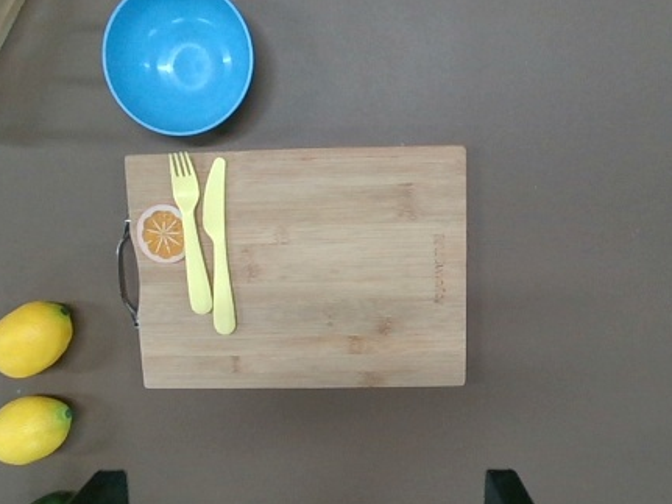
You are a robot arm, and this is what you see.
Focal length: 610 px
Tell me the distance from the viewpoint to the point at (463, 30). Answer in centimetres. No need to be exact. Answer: 56 cm
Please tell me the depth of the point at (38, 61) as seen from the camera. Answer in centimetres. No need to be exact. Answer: 59 cm
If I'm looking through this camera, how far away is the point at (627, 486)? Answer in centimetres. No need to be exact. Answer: 62 cm
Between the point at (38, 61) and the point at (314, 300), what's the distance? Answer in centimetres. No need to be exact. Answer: 36 cm
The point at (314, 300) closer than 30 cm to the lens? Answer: No
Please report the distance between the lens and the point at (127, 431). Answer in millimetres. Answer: 643 mm
